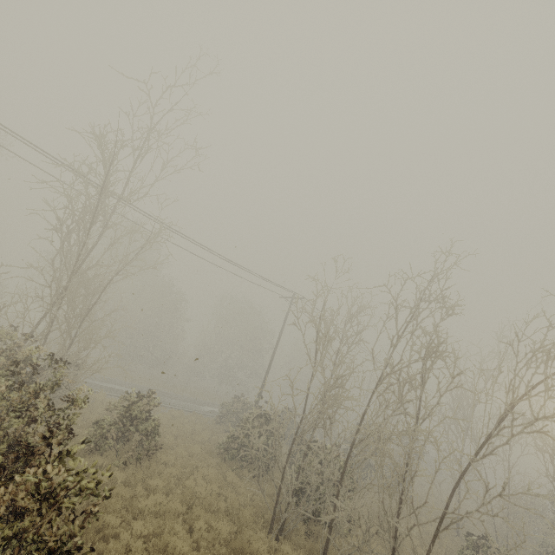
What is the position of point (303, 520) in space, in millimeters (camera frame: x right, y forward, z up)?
(1025, 11117, -9745)

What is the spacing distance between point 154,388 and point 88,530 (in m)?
27.5

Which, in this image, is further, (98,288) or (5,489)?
(98,288)

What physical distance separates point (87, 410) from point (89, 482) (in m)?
13.2

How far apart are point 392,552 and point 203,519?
5613 millimetres

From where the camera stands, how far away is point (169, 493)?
34.2 ft

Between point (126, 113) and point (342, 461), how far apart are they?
63.4 feet

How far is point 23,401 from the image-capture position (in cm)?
680

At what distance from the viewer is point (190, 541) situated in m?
7.82

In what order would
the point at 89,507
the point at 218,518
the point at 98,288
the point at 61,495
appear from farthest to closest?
the point at 98,288, the point at 218,518, the point at 89,507, the point at 61,495

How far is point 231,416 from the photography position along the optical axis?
882 inches

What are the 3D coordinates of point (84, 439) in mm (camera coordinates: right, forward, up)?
(-3732, 5367, -3128)

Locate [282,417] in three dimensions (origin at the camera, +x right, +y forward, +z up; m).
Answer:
(0.45, 26.08, -13.16)

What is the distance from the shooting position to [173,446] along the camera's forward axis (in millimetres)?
15398

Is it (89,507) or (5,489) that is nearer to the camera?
(5,489)

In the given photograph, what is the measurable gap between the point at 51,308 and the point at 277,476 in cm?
1434

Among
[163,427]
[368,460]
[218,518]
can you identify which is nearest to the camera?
[218,518]

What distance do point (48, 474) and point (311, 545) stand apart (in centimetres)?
941

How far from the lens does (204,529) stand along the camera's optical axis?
8445 millimetres

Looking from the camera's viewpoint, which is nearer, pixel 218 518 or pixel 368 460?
pixel 218 518
